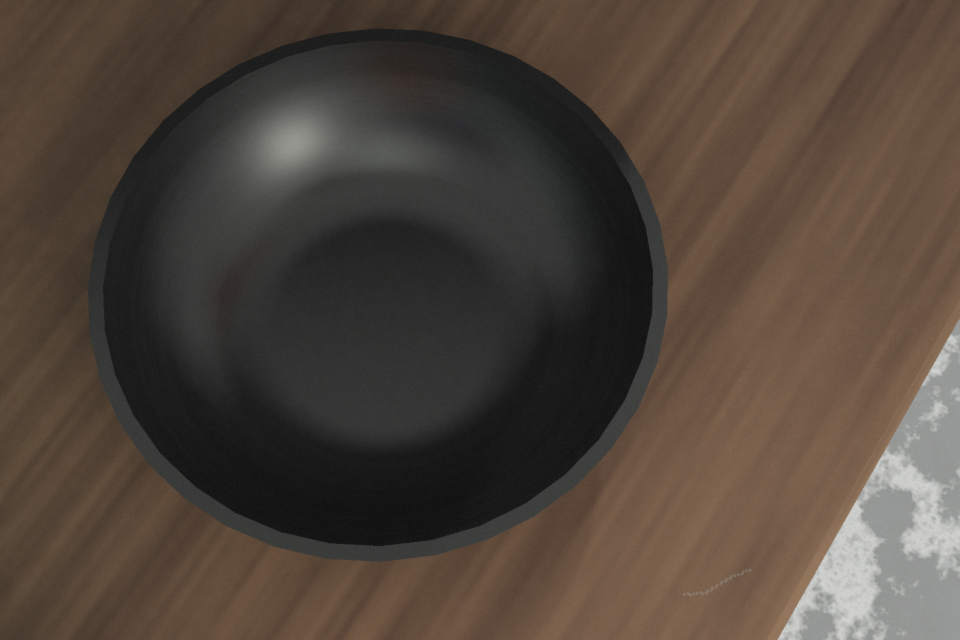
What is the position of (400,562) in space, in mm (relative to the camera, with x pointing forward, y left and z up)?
(351, 16, -49)

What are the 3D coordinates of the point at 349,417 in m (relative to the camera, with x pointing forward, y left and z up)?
(0.359, 0.027, -0.020)

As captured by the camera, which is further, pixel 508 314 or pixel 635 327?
pixel 508 314

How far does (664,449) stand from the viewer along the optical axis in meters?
0.360

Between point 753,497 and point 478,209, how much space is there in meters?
0.085

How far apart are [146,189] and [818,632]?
0.859 metres

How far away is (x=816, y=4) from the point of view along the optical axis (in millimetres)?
401

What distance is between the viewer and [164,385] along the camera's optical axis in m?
0.348

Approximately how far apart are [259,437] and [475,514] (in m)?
0.051

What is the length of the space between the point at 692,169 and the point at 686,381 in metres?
0.051

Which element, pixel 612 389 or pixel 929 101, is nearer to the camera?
pixel 612 389

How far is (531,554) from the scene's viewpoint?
35.1 cm

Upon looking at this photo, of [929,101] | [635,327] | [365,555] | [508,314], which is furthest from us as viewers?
[929,101]

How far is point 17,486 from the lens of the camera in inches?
14.08

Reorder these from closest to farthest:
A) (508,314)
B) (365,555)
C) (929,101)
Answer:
(365,555), (508,314), (929,101)

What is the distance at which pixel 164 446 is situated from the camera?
334mm

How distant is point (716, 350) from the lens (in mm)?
368

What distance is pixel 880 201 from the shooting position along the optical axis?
1.251 ft

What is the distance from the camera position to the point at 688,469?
0.358m

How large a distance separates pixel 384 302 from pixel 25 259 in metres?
0.080

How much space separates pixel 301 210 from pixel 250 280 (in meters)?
0.019

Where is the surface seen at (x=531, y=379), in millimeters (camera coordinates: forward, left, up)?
(360, -11, -12)
